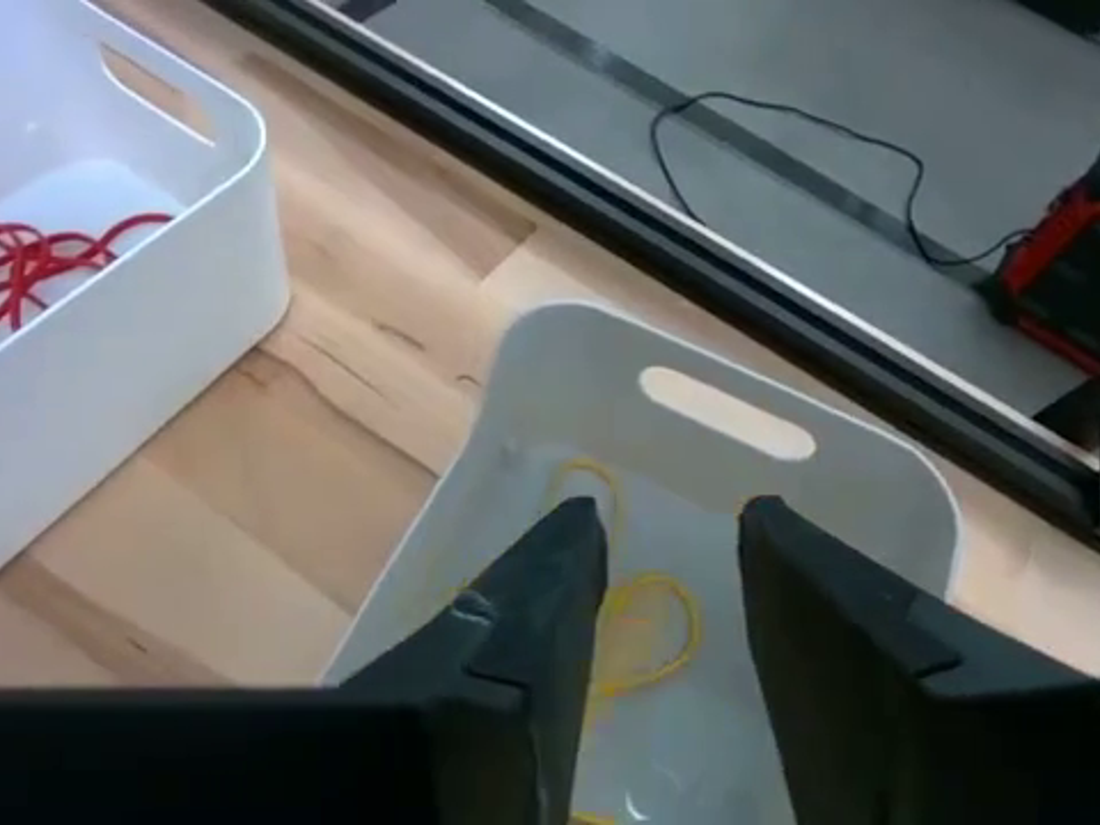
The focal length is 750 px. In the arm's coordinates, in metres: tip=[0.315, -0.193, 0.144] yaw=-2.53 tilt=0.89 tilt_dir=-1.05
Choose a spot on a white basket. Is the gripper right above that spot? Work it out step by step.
White basket: at (26, 140)
Where the gripper would land: (593, 705)
Offset right in the image ≈ -0.230 m
Offset up in the image ≈ 0.198 m
Image right, in the arm's axes = (cos(yaw), sin(yaw)) = (cos(-2.53), sin(-2.53)) = (-0.819, -0.574)
Image up, in the arm's axes = (-sin(yaw), cos(yaw)) = (0.574, -0.819)
Move = offset right · image right + offset up · image up = -0.230 · (-0.819, -0.574) + 0.198 · (0.574, -0.819) = (0.302, -0.030) m
New position = tip + move = (0.315, -0.193) + (0.302, -0.030) = (0.617, -0.223) m
Distance to move = √(0.302² + (-0.030)²) = 0.303 m
Lined up (within 0.02 m)? 0.303 ≥ 0.02, so no
